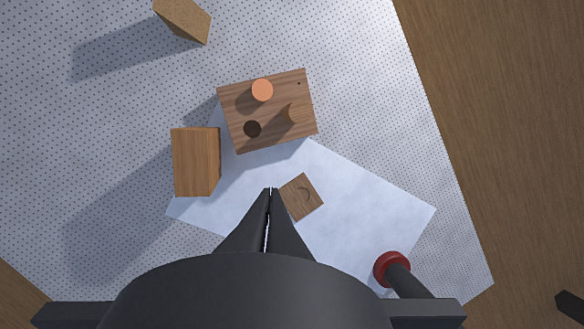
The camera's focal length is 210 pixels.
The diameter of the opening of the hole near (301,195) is 1.4 inches.
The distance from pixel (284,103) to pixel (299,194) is 7.2 inches.
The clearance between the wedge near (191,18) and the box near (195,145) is 5.3 inches.
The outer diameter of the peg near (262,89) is 1.3 inches.
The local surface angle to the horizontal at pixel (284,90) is 0°.
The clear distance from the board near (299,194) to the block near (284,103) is 2.9 inches.
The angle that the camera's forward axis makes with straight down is 16°.
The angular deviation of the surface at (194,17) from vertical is 29°.
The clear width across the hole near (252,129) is 1.2 inches.
